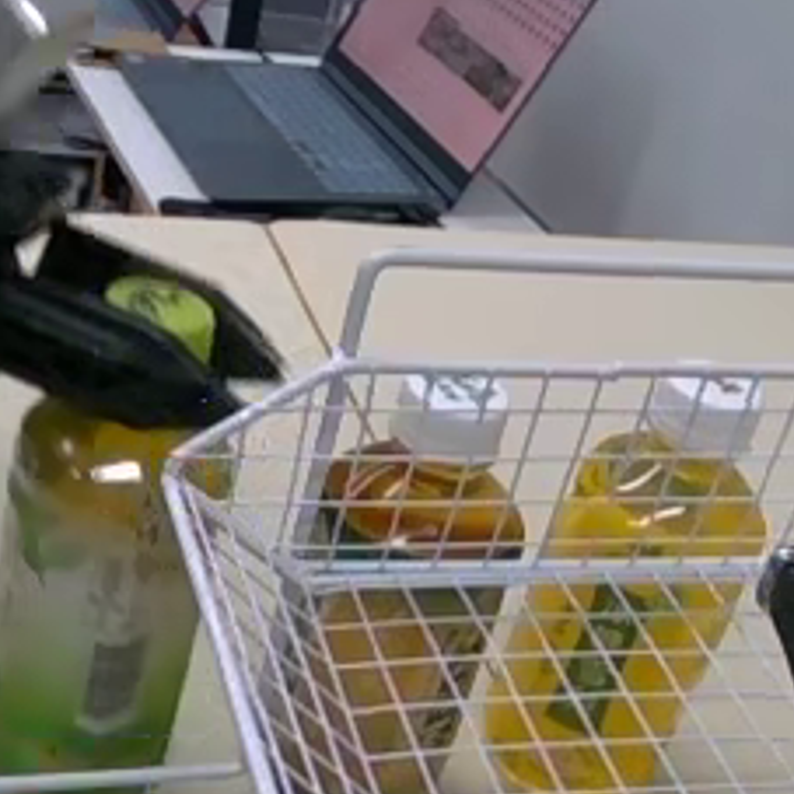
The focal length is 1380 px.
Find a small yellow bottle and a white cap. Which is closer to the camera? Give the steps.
Small yellow bottle: pixel (599, 669), depth ~ 42.8 cm
White cap: pixel (452, 414), depth ~ 35.8 cm
Depths: 35.8 < 42.8
Closer to the camera: white cap
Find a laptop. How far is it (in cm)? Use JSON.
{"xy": [466, 19], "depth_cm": 116.8}
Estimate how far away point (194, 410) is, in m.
0.339
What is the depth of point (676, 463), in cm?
39.8
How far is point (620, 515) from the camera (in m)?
0.403
